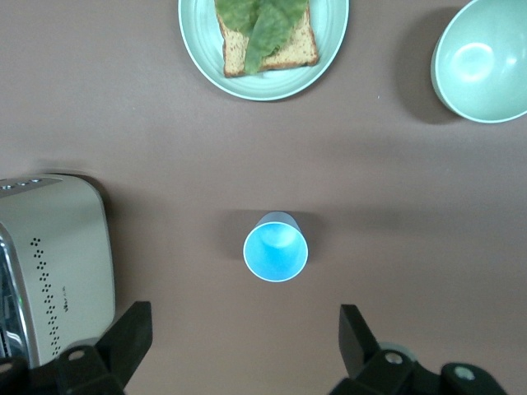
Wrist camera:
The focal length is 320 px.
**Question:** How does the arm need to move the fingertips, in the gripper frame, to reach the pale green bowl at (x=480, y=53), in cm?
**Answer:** Roughly 26.5 centimetres right, 21.8 centimetres up and 23.3 centimetres forward.

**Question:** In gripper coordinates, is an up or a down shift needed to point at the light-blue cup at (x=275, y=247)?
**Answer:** In the end effector's frame, the vertical direction toward the light-blue cup at (x=275, y=247) is down.

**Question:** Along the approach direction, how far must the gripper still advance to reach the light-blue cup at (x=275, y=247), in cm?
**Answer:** Something like 29.8 centimetres.

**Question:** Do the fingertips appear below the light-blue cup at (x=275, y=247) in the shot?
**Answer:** Yes.

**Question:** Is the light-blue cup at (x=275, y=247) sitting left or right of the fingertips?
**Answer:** Should be right.

